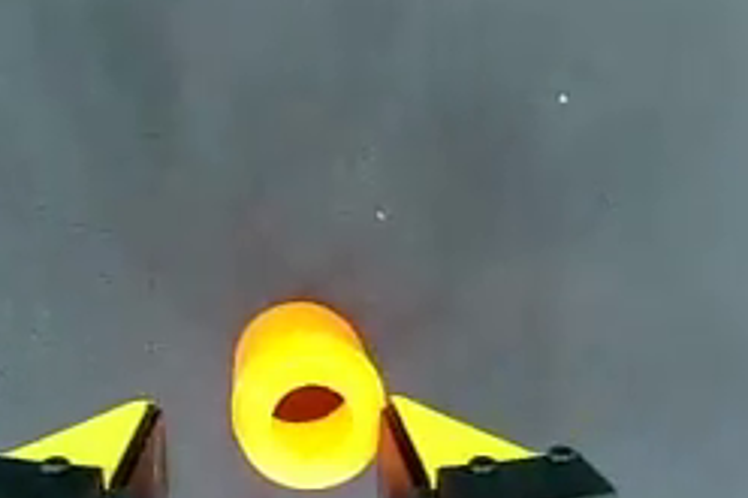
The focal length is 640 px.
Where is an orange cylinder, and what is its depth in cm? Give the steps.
Position in the image: (306, 408)
Edges: (233, 395), (384, 395)
Size in the image = 384 - 233 = 151 px
Real size: about 2.6 cm
Depth = focal length * real size / size in the image = 640 * 2.6 / 151 = 11.0 cm
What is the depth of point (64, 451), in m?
0.092
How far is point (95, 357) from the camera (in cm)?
15.3
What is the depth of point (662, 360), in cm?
16.1
